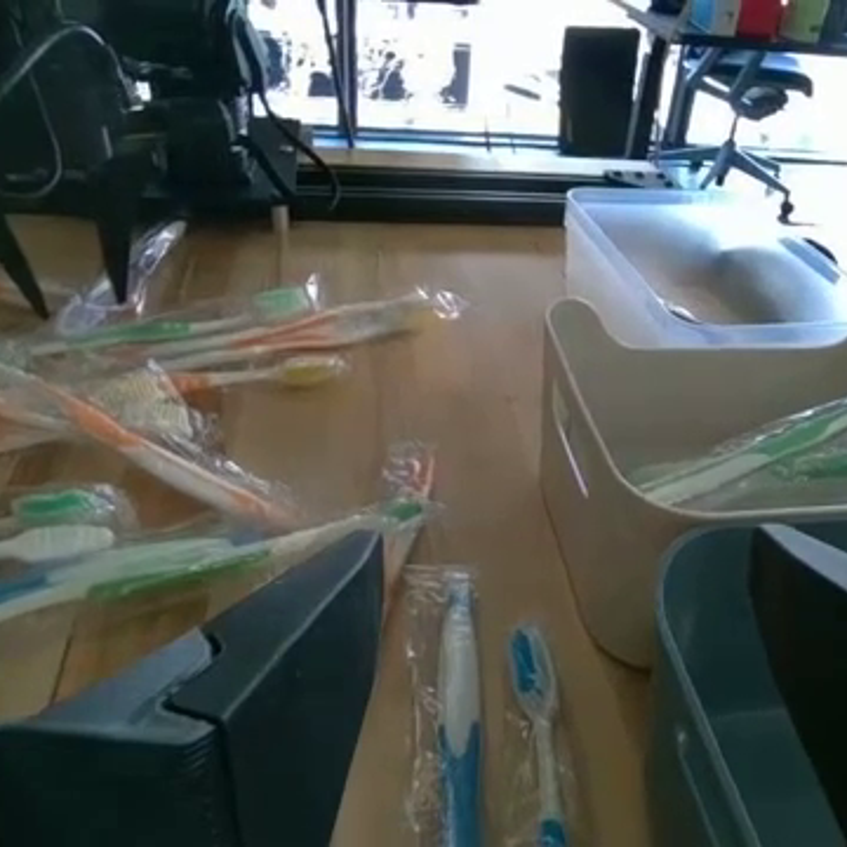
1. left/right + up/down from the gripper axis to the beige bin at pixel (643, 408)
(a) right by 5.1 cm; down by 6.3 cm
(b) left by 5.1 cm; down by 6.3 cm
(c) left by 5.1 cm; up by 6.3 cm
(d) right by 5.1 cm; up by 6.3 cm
(a)
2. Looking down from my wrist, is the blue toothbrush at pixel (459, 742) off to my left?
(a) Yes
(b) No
(a)
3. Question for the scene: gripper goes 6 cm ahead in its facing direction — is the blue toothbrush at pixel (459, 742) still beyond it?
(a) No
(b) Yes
(b)
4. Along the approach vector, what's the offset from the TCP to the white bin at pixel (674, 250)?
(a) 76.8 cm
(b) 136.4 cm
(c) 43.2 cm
(c)
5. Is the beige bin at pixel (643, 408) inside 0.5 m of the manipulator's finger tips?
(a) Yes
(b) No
(a)
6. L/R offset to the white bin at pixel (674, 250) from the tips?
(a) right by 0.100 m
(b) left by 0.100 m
(a)
